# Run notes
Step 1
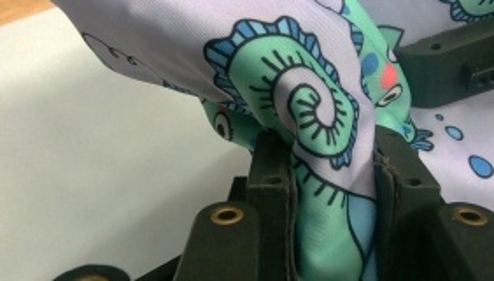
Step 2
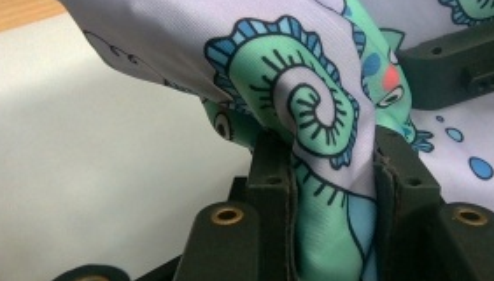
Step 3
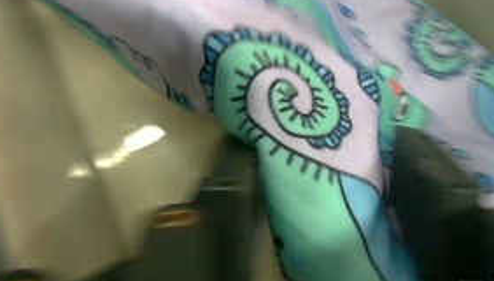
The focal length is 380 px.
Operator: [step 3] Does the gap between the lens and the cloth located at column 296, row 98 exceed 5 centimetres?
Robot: Yes
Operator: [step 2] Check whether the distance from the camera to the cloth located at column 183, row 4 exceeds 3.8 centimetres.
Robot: Yes
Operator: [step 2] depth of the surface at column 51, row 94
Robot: Approx. 31.8 centimetres
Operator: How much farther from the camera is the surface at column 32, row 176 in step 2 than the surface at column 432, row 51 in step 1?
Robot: 18.3 centimetres
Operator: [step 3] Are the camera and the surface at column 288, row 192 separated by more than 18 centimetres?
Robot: No
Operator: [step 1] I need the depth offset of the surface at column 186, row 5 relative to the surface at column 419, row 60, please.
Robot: Approx. -2.8 centimetres
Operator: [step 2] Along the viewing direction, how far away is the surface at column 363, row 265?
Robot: Approx. 7.9 centimetres
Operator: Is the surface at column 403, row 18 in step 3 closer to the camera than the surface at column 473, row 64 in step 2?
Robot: No
